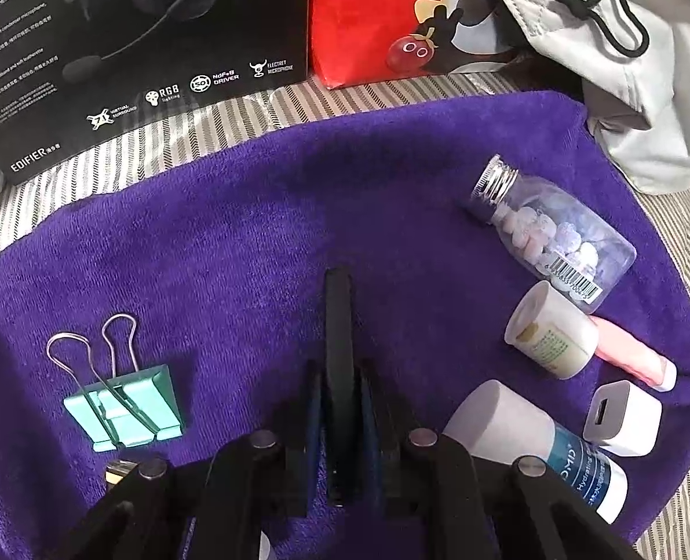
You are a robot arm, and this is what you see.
Operator: What's the distance to the spot at pixel column 170, row 46 from the camera position in meters? Number only.
Robot: 0.138
Operator: Need depth of the spot at pixel column 522, row 549 from the camera. Measure in meters. Number only.
Robot: 0.048
Operator: Guess how far the spot at pixel column 224, row 296 is from the lens. Measure in meters. Number only.
Robot: 0.135
Operator: I need to know: is the spot at pixel column 112, row 323 nearer the camera than the spot at pixel column 311, row 64 is?
Robot: yes
Operator: At what distance from the camera does the spot at pixel column 527, row 321 appear in meters? Number only.
Robot: 0.122
Operator: please estimate depth for the spot at pixel column 330, row 108
Measure in meters. Number only.
Robot: 0.190
